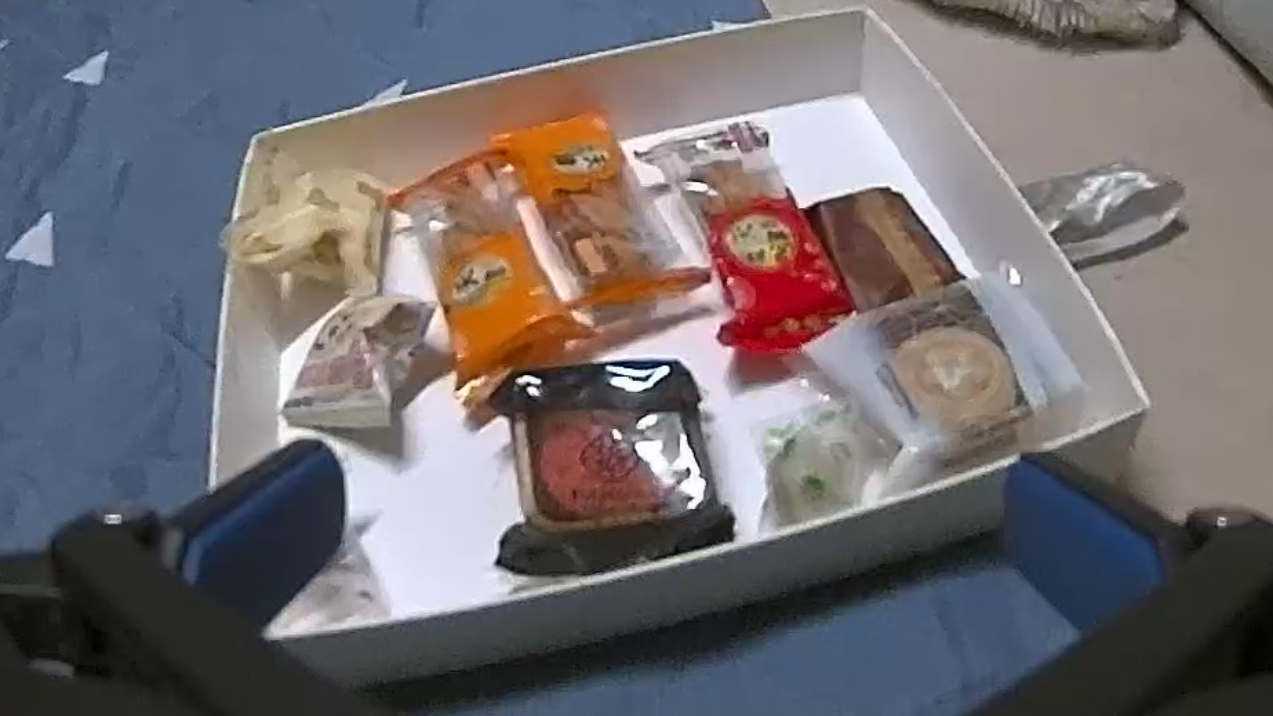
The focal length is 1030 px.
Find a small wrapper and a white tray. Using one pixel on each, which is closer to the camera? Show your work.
Small wrapper: pixel (322, 225), depth ≈ 43.6 cm
White tray: pixel (851, 108), depth ≈ 53.4 cm
Depths: 43.6 < 53.4
Closer: small wrapper
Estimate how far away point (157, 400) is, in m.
0.418
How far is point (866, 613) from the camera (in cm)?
31.3
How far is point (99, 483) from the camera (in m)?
0.384
